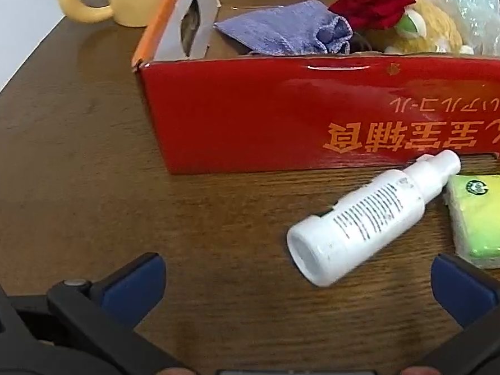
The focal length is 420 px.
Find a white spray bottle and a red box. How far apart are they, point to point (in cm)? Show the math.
White spray bottle: pixel (370, 217), depth ≈ 16.9 cm
Red box: pixel (393, 119), depth ≈ 20.4 cm
Offset across the image ≈ 4.6 cm
Depth offset = 20.4 − 16.9 = 3.5 cm
Distance = √(offset across the image² + depth offset²) = √(4.6² + 3.5²) = 5.8 cm
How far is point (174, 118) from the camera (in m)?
0.194
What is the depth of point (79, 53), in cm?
34.1
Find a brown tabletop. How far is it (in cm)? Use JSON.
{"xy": [67, 169], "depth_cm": 22.8}
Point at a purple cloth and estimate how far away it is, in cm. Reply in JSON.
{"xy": [286, 35], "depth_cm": 29.3}
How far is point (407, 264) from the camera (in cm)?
18.3
